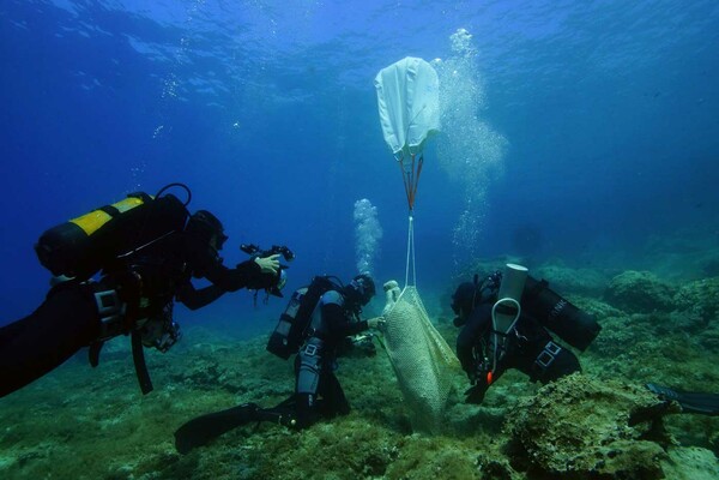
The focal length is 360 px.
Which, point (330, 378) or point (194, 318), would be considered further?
point (194, 318)

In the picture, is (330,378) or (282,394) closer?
(330,378)

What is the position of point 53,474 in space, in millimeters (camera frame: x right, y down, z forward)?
(-3863, 2956, 4578)

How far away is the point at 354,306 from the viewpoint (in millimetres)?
5613

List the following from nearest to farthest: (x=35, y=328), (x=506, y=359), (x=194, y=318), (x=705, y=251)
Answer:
1. (x=35, y=328)
2. (x=506, y=359)
3. (x=705, y=251)
4. (x=194, y=318)

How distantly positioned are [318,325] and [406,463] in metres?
2.38

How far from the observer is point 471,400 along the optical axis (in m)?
3.76

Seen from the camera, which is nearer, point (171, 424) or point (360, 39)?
point (171, 424)

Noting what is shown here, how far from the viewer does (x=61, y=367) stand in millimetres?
17156

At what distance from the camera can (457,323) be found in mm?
4867

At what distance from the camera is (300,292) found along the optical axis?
18.7ft

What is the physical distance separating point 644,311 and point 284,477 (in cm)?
1056

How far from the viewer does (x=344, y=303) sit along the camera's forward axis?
5.41 m

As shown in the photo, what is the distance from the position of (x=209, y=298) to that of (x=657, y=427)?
4.09m

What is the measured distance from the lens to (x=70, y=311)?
2.62m

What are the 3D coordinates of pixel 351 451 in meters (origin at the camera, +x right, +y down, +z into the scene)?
(-0.08, 2.14, 3.68)

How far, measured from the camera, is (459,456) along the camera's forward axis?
2.89 m

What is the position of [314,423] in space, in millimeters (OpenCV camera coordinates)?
(-576, 2343, 4652)

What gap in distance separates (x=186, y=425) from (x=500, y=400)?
4089 millimetres

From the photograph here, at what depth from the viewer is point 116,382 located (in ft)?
32.6

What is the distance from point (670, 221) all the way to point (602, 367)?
200 ft

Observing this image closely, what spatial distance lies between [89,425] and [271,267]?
17.3ft

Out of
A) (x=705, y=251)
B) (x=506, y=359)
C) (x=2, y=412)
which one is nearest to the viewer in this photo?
(x=506, y=359)
